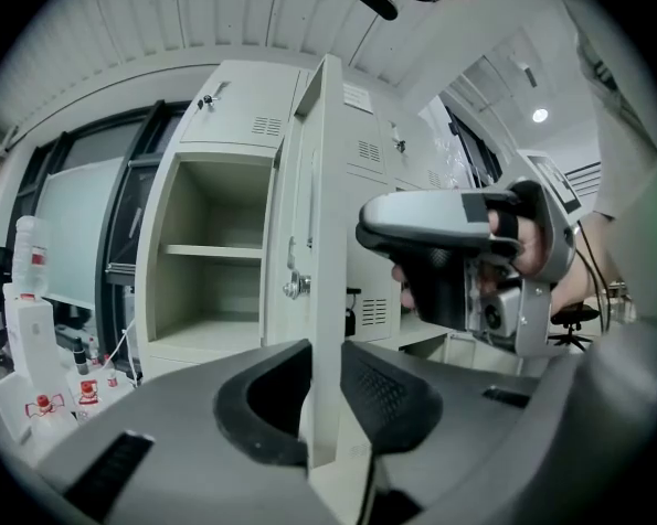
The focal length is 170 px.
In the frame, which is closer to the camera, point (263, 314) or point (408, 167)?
point (263, 314)

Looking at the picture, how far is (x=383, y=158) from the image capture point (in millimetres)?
450

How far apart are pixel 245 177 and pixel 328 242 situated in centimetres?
43.3

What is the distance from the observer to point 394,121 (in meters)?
0.499

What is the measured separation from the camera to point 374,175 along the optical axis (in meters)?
0.427

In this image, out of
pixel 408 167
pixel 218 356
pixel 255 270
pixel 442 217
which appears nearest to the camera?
pixel 442 217

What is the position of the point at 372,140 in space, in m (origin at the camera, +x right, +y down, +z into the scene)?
(0.140, -0.380, 0.444)

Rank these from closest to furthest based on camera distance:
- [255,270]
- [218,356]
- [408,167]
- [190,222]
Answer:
[218,356] < [190,222] < [408,167] < [255,270]

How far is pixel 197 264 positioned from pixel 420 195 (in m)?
0.672

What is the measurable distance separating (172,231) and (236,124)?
12.28 inches

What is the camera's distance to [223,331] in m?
0.380

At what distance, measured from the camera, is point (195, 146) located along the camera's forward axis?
0.274 meters

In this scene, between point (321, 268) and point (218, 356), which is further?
point (218, 356)

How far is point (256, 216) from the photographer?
2.180 feet

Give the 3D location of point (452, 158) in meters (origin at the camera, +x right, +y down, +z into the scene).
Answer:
(0.725, -0.605, 0.751)

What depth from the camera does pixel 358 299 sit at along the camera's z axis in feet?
1.222

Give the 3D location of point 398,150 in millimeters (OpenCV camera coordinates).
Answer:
(237, -378, 479)

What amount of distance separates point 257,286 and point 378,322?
49.1 cm

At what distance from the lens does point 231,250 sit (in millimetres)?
318

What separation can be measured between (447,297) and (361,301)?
0.265 m

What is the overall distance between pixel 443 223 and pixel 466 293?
73 millimetres

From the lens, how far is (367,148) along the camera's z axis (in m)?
0.431

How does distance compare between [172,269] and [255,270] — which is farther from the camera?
[255,270]
